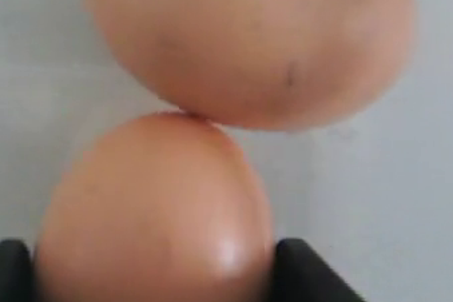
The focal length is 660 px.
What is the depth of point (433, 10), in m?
0.15
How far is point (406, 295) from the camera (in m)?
0.15
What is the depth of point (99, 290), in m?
0.10
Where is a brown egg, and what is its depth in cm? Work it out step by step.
Pixel: (155, 247)
Edge pixels: (36, 271), (270, 271)
Apparent size = 270 - 36 = 234 px
True size ~ 3.9 cm
Distance from the camera = focal length * true size / apparent size = 660 * 3.9 / 234 = 11.0 cm
